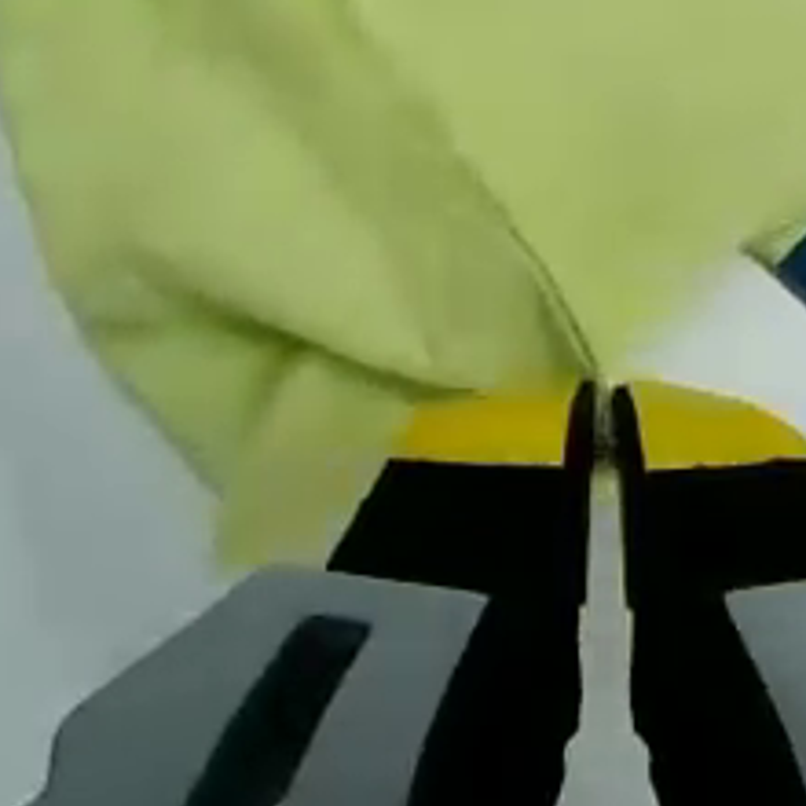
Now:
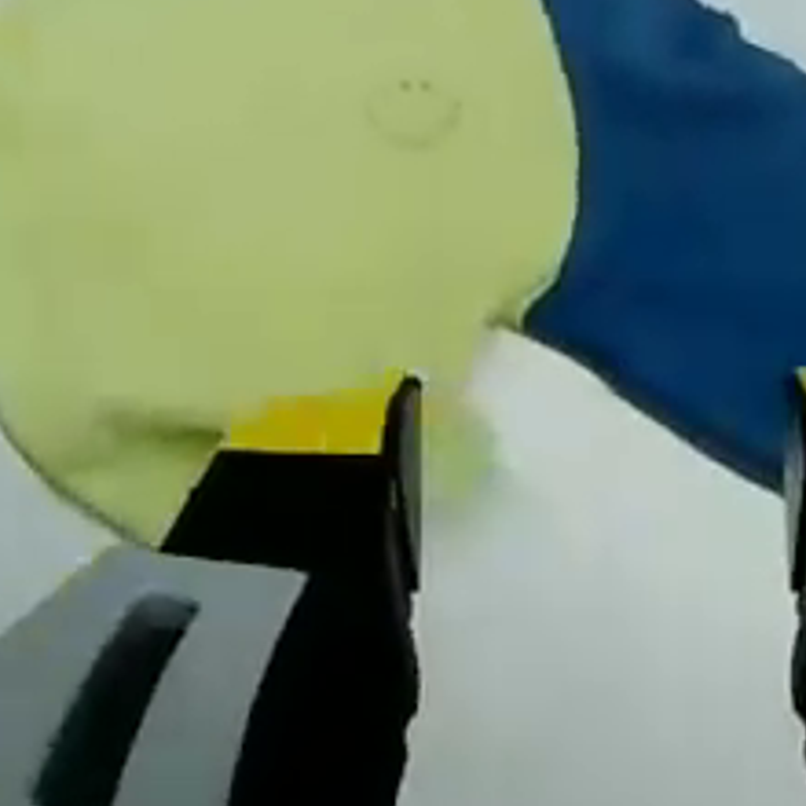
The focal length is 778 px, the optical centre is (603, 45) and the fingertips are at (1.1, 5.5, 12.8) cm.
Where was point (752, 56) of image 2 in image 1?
out of view
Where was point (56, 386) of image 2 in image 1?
[114, 226]
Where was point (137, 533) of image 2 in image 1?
[183, 437]
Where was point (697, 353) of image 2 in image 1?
out of view
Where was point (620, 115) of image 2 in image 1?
out of view
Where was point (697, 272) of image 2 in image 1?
out of view
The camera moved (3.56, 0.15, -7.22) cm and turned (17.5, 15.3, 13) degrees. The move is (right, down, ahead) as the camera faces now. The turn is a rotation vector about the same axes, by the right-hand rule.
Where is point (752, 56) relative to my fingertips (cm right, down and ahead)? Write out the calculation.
Match in image 1: out of view, so can't triangulate
Depth ≈ 30.1 cm
Right of the camera = (x − centre x) × depth / focal length = (752 − 603) × 30.1 / 778 = 5.8 cm
Down from the camera = (y − centre y) × depth / focal length = (56 − 45) × 30.1 / 778 = 0.4 cm
From the fingertips = (right, down, depth) − fingertips = (5.8, 0.4, 30.1) − (1.1, 5.5, 12.8) = (4.7, -5.1, 17.3) cm
Would closing now pinch that exact spot? no
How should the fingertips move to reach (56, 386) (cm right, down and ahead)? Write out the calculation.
Match in image 1: (114, 226)
Lens distortion: too large to triangulate
Depth ≈ 18.4 cm
Right of the camera ≈ -17.4 cm
Down from the camera ≈ 10.8 cm
From the fingertips = (right, down, depth) − fingertips = (-17.4, 10.8, 18.4) − (1.1, 5.5, 12.8) = (-18.5, 5.3, 5.6) cm
Would closing now pinch that exact spot? no
